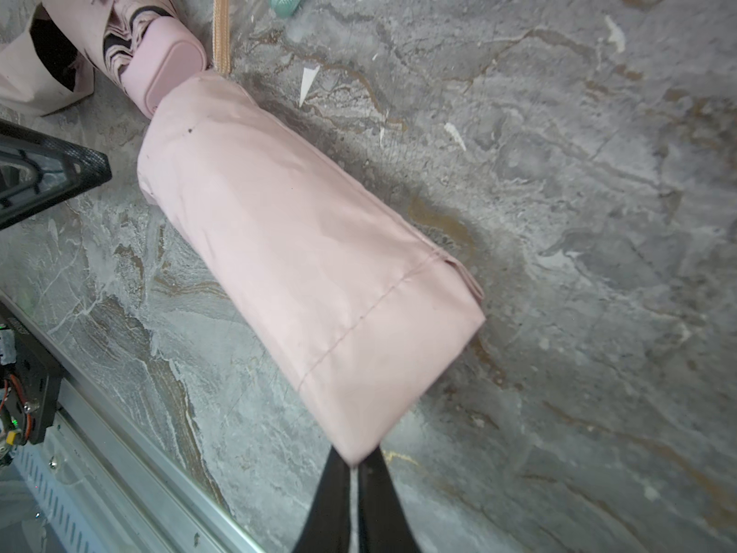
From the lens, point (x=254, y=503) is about 16.4 cm away.
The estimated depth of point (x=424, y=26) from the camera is 13.4 cm.
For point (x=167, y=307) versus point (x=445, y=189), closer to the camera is point (x=445, y=189).
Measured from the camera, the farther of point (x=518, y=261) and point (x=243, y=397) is point (x=243, y=397).
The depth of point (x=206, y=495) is 18.0 cm.
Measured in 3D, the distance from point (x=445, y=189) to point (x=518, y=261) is 3.8 cm.
